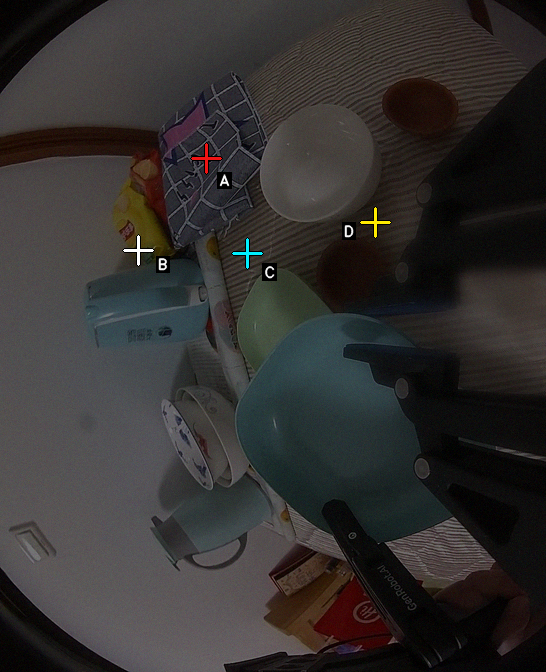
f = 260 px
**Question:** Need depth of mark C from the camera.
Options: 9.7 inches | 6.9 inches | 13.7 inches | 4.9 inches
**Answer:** 13.7 inches

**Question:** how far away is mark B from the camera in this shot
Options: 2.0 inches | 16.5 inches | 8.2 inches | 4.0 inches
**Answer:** 16.5 inches

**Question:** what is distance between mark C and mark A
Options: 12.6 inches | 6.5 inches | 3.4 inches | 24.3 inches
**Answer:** 6.5 inches

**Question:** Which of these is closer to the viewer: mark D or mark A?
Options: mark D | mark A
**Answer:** mark D

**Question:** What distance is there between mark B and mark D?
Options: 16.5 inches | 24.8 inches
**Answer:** 16.5 inches

